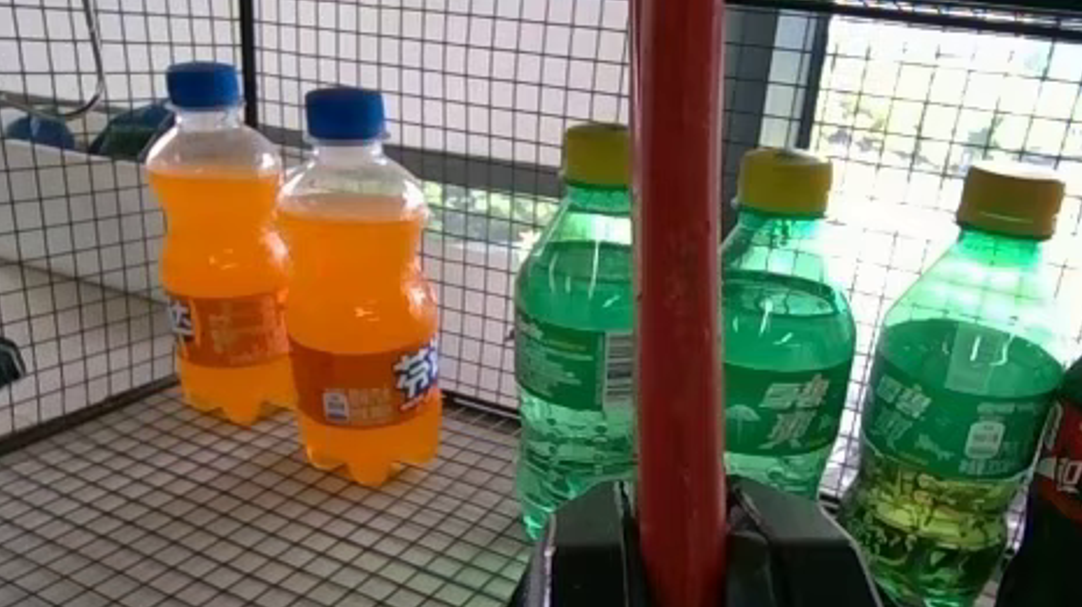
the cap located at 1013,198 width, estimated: 3 cm
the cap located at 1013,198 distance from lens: 28 cm
